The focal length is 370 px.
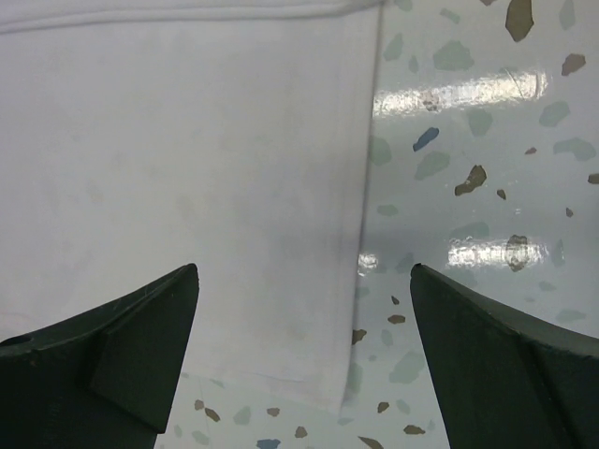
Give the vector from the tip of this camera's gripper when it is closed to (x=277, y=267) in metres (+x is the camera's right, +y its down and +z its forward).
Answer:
(-0.018, 0.006, 0.089)

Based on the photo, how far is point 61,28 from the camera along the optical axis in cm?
23.7

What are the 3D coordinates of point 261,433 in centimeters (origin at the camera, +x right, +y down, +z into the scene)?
(-3.4, 15.1, 27.2)

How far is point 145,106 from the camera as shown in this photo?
0.23 m

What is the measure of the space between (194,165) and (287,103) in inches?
2.87

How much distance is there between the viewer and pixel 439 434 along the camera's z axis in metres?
0.24

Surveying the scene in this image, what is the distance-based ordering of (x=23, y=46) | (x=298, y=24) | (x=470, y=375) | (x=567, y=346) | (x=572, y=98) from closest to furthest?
1. (x=567, y=346)
2. (x=470, y=375)
3. (x=572, y=98)
4. (x=298, y=24)
5. (x=23, y=46)

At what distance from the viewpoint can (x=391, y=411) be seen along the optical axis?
242 mm

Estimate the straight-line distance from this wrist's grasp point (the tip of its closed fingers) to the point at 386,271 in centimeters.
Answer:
8.7

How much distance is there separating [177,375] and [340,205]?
0.428ft

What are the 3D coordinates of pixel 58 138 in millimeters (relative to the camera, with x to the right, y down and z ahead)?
(-175, -65, 257)

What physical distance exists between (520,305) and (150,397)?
0.20m

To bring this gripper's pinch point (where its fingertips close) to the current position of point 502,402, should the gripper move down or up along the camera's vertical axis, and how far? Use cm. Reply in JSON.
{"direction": "down", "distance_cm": 2.0}

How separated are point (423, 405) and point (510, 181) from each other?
0.488 feet

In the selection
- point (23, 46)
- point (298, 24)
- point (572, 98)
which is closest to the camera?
point (572, 98)

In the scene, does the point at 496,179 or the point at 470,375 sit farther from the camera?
the point at 496,179

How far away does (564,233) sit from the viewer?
19.3 centimetres

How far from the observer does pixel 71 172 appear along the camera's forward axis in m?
0.26

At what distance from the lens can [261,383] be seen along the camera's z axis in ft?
0.86

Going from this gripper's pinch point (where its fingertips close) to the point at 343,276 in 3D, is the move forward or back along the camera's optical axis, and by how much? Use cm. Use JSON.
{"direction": "forward", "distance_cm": 7.9}

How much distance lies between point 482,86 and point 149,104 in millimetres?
197

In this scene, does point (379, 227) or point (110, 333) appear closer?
point (110, 333)

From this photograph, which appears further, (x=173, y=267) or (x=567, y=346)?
(x=173, y=267)

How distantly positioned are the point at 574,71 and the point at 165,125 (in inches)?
8.99

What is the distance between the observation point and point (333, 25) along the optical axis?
7.79 inches

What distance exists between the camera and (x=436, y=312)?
12.1cm

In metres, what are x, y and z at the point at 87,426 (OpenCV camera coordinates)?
(-0.045, 0.041, 0.075)
